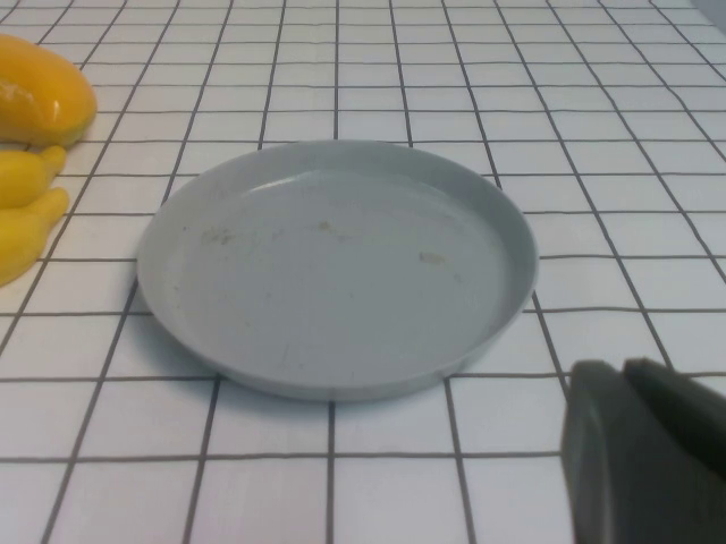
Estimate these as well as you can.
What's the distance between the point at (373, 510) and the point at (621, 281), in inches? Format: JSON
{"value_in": 7.2}
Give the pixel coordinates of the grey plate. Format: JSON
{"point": [340, 273]}
